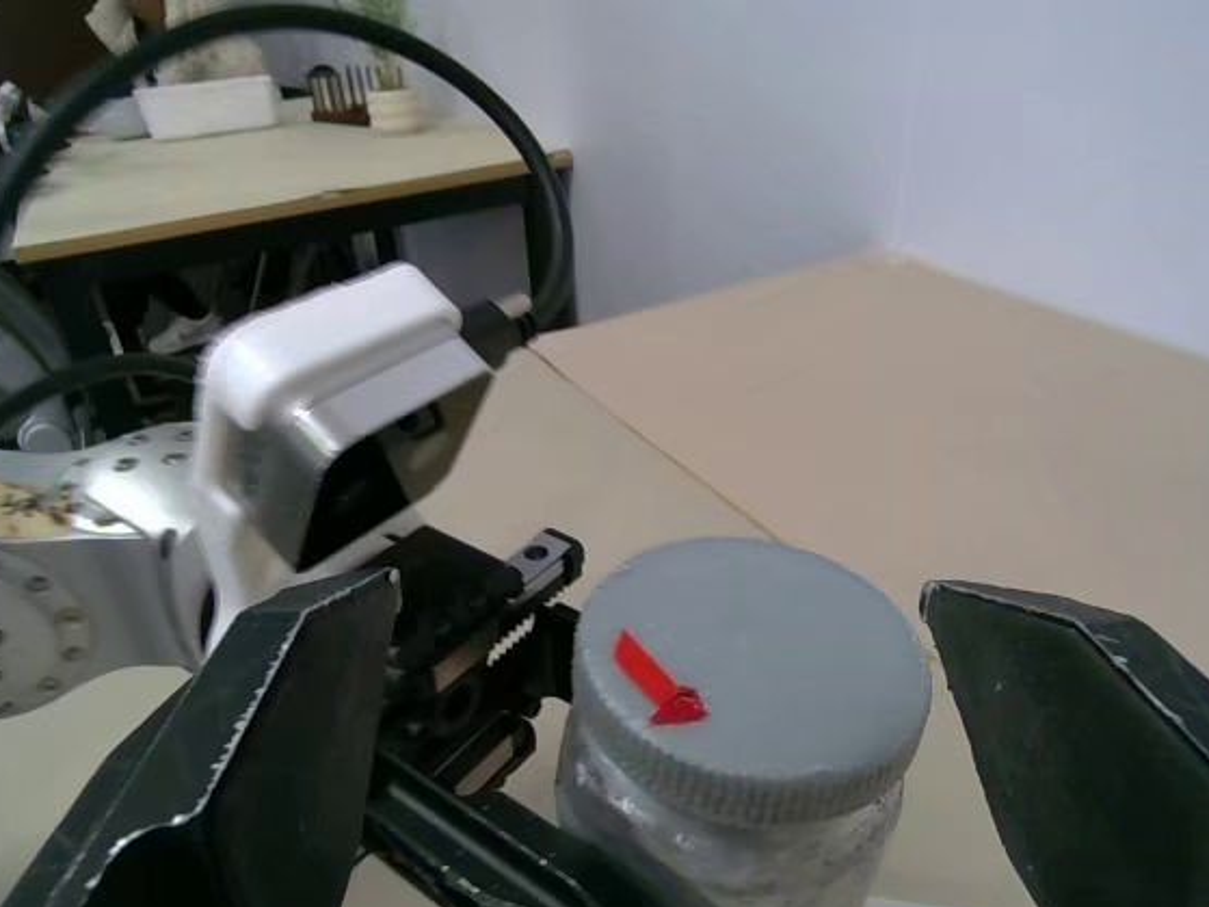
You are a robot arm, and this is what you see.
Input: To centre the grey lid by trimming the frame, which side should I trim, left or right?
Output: left
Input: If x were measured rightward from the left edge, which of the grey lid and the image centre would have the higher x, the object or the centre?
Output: the object
